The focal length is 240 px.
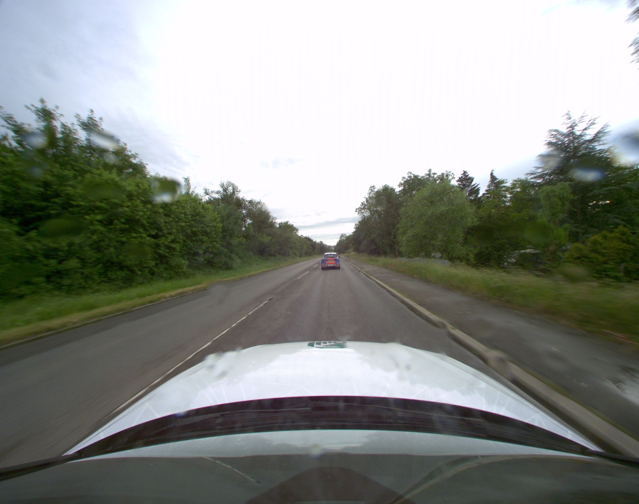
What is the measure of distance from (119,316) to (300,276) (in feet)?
31.2

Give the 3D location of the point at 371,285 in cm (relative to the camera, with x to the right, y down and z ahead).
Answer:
(209, 153, 1050)

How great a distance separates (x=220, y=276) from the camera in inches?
706

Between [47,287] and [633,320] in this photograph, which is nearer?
[633,320]

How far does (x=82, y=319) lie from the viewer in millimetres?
6297

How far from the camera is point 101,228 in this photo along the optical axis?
1095cm

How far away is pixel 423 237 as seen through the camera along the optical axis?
51.5ft

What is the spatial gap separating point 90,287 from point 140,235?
356 cm

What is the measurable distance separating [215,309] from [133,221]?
37.9 ft

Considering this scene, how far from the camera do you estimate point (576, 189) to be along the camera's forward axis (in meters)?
18.2

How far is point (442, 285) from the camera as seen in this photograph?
9151 mm

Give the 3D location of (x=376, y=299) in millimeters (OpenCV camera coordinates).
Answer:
(1652, 1528, 7593)

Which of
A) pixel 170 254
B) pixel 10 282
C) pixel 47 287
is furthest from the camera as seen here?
pixel 170 254

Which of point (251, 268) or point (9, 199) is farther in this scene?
point (251, 268)

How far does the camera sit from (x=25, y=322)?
663cm

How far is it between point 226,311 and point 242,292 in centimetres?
344

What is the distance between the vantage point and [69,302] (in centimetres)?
822

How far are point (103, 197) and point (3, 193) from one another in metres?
3.06

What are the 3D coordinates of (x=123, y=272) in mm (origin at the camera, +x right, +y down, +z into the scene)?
(-10220, 1119, 12203)

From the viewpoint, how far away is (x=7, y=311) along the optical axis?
273 inches

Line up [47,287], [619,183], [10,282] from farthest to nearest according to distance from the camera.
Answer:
1. [619,183]
2. [47,287]
3. [10,282]

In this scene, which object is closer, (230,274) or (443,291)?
(443,291)

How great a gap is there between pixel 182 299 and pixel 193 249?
9940 millimetres
